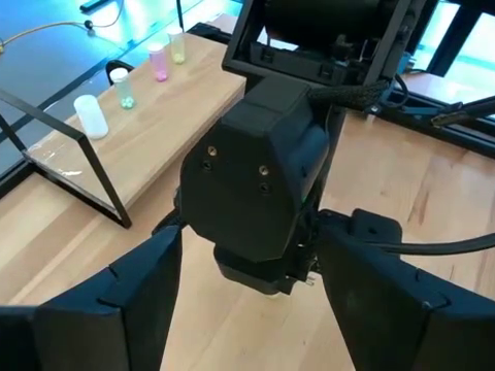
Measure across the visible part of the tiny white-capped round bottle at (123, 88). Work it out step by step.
Physical span ≈ 6.5 cm
Edges: (116, 68), (131, 107)
Span in the image = √((131 − 116)² + (107 − 68)²) = 42 px
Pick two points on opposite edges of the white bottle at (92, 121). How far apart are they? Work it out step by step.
Physical span ≈ 6.7 cm
Edges: (82, 95), (99, 138)
Span in the image = √((99 − 82)² + (138 − 95)²) = 46 px
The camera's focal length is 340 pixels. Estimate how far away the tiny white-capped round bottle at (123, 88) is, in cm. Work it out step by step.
Depth = focal length × physical span ÷ span in the image = 340 × 6.5 ÷ 42 = 52.6 cm
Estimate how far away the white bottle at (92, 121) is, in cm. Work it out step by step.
Depth = focal length × physical span ÷ span in the image = 340 × 6.7 ÷ 46 = 49.5 cm
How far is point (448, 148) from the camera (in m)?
0.539
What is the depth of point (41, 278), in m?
0.426
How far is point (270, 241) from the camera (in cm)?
16.2
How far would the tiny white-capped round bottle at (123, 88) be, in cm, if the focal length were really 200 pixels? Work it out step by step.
Depth = focal length × physical span ÷ span in the image = 200 × 6.5 ÷ 42 = 31.0 cm
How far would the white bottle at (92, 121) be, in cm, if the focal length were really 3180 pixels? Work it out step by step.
Depth = focal length × physical span ÷ span in the image = 3180 × 6.7 ÷ 46 = 463.2 cm
